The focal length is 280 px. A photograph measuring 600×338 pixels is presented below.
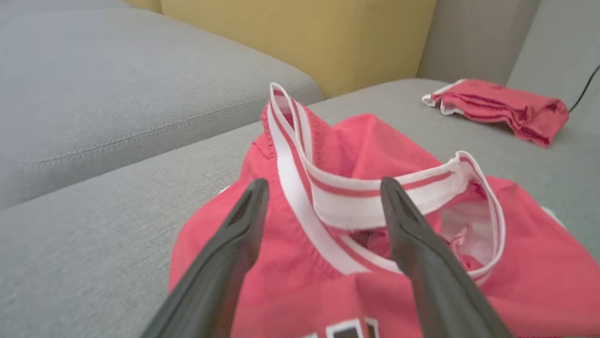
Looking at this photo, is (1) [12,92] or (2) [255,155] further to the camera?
(1) [12,92]

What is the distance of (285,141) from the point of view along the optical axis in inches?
5.39

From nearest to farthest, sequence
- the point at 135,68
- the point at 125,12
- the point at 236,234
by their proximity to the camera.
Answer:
1. the point at 236,234
2. the point at 135,68
3. the point at 125,12

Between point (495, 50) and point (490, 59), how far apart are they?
0.020 metres

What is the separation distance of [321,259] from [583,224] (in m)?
0.261

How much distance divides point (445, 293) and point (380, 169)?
87 mm

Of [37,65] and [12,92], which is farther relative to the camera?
[37,65]

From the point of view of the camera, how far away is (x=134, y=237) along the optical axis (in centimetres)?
20.3

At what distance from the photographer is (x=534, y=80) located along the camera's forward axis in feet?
2.616

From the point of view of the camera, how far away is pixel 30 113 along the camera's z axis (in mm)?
418

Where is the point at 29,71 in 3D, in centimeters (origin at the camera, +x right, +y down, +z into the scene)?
(-50.1, -18.2, 53.6)

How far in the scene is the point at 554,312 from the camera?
0.108 meters

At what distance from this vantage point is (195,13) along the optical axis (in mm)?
1043

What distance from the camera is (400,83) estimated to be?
543mm

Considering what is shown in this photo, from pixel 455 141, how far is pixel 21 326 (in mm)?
389

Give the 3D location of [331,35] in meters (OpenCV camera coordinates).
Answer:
(0.069, -0.295, 0.613)

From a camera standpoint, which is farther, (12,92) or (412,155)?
(12,92)

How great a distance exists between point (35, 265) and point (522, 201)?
31.3cm

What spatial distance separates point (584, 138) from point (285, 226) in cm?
49.2

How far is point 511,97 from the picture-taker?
1.152ft

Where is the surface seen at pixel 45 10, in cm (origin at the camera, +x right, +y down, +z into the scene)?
(-95.7, -59.4, 107.0)

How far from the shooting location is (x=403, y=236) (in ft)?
0.257

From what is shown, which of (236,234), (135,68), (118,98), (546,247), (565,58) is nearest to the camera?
(236,234)
